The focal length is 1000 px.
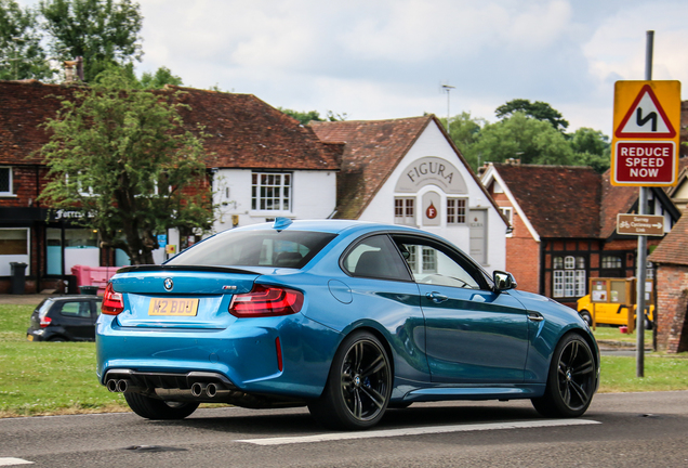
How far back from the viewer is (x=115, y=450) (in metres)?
6.44

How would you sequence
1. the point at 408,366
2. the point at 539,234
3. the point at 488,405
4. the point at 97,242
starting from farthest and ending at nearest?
the point at 539,234, the point at 97,242, the point at 488,405, the point at 408,366

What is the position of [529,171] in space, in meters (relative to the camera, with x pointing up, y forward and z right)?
(3.96, 63.88, 11.82)

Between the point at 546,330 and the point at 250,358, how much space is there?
133 inches

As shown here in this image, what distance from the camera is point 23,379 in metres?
12.5

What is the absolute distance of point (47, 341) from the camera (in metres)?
24.7

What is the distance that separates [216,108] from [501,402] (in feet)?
134

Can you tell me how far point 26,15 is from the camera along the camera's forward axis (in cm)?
7262

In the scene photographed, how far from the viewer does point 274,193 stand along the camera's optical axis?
160ft

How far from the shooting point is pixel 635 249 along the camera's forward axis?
62625 mm

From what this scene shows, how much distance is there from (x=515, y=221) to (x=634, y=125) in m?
46.2

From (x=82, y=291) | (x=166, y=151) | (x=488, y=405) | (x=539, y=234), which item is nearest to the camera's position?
(x=488, y=405)

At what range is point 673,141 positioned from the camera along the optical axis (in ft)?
48.5

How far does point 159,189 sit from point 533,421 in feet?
77.6

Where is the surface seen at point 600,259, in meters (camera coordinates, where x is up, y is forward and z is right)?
(-1.56, 61.38, 15.73)

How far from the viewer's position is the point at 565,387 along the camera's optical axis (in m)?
9.32

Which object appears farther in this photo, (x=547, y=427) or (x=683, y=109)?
(x=683, y=109)

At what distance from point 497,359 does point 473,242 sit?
47328 millimetres

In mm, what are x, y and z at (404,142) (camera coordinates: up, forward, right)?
(4755, 52156, 3123)

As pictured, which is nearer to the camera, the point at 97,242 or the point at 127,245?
the point at 127,245

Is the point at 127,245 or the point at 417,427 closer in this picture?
the point at 417,427

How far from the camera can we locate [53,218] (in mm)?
43500

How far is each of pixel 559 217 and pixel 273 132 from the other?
1998cm
